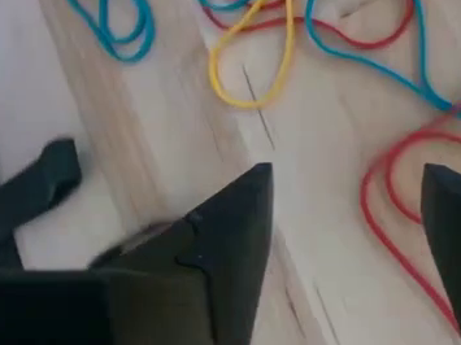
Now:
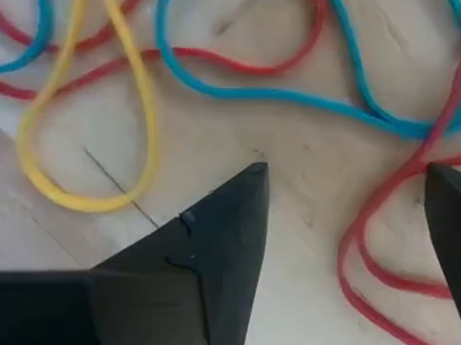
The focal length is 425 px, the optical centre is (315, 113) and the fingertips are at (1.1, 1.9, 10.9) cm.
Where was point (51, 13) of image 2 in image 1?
out of view
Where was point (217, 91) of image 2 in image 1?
[330, 50]
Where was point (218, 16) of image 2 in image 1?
[345, 6]
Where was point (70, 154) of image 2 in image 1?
[234, 69]
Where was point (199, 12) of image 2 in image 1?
[334, 2]
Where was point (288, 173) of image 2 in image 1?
[357, 114]
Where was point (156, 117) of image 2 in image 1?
[289, 58]
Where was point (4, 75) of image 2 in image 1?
[218, 13]
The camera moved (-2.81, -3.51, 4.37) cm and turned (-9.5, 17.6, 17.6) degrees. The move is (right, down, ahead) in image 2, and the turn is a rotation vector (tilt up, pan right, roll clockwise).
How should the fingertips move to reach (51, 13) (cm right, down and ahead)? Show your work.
In image 1: out of view, so can't triangulate
Depth by eye ≈ 9.3 cm
Right of the camera = (x − centre x) × depth / focal length = (51 − 315) × 9.3 / 425 = -5.8 cm
Down from the camera = (y − centre y) × depth / focal length = (13 − 113) × 9.3 / 425 = -2.2 cm
Offset = (right, down, depth) − fingertips = (-5.8, -2.2, 9.3) − (1.1, 1.9, 10.9) = (-6.9, -4.1, -1.6) cm
Would the fingertips close on that exact spot? no
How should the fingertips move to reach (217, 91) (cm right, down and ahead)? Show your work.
In image 1: (330, 50)
Lens distortion: small
Without the rotation = (330, 50) rotated by (9.5, -17.6, -17.6) degrees = (163, -9)
Disparity in y = -9 − 91 = -100 px
Pixels from centre = -9 − 113 = -122 px
Depth = (focal length × move down − pixels from centre × move ahead) / disparity = (425 × (-3.51) − (-122) × 4.37) / (-100) = (-1491.75 − (-533.14)) / (-100) = -958.61 / (-100) = 9.6 cm
Right of the camera = (x − centre x) × depth / focal length = (217 − 315) × 9.6 / 425 = -2.2 cm
Down from the camera = (y − centre y) × depth / focal length = (91 − 113) × 9.6 / 425 = -0.5 cm
Offset = (right, down, depth) − fingertips = (-2.2, -0.5, 9.6) − (1.1, 1.9, 10.9) = (-3.3, -2.4, -1.3) cm
Would the fingertips close on that exact spot? no
